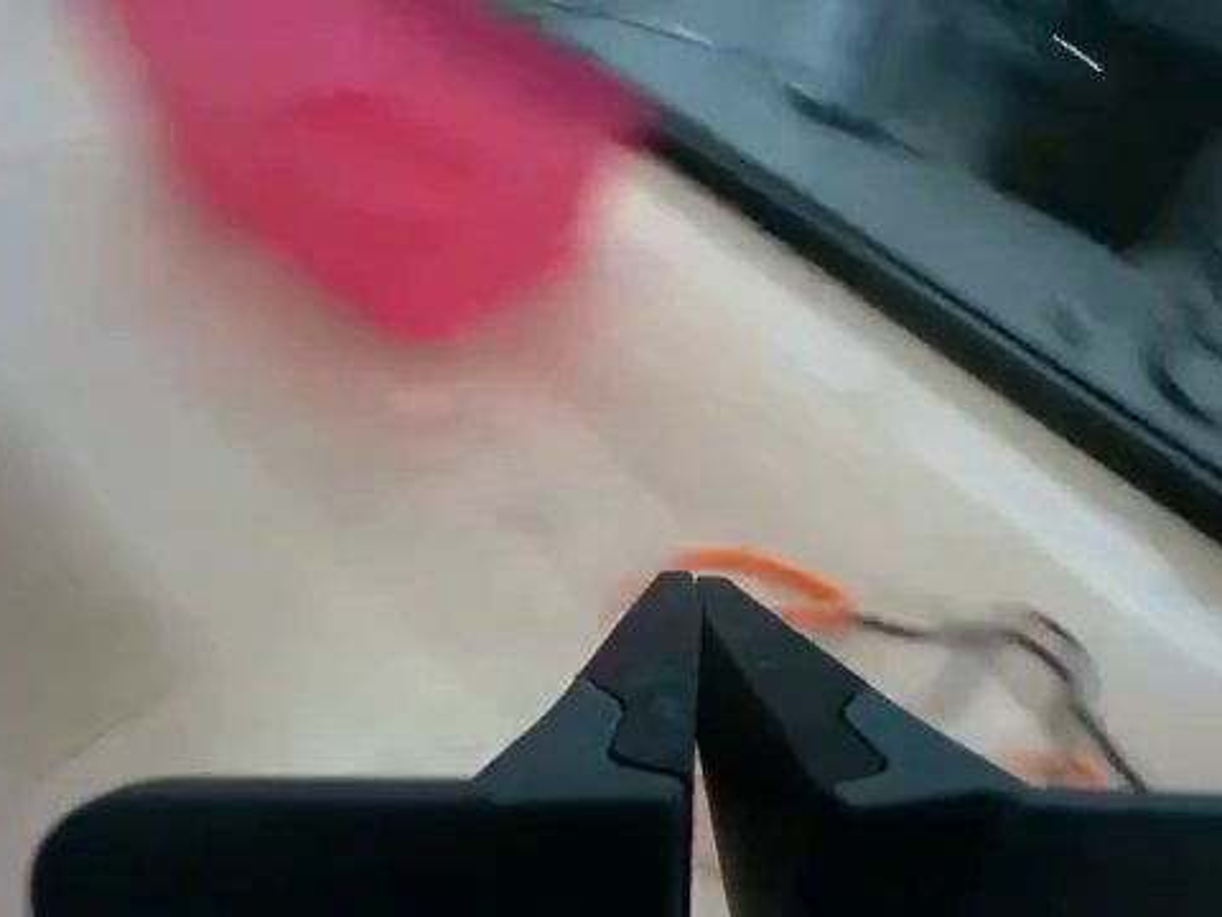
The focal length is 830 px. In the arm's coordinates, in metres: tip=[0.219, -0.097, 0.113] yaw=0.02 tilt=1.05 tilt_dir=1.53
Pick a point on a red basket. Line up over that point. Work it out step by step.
Red basket: pixel (390, 131)
Spot straight below the gripper: (607, 861)
Gap right in the picture ~ -0.112 m
Gap up in the picture ~ 0.323 m
Picture right, in the arm's axes = (cos(yaw), sin(yaw)) = (cos(0.02), sin(0.02)) = (1.000, 0.020)
Picture up, in the arm's axes = (-sin(yaw), cos(yaw)) = (-0.020, 1.000)
Move = gap right * picture right + gap up * picture up = -0.112 * (1.000, 0.020) + 0.323 * (-0.020, 1.000) = (-0.118, 0.321) m
Target = tip + move = (0.219, -0.097) + (-0.118, 0.321) = (0.101, 0.224) m
Distance to move = sqrt((-0.118)**2 + 0.321**2) = 0.342 m
Lined up before the move (within 0.02 m)? 0.342 >= 0.02, so no
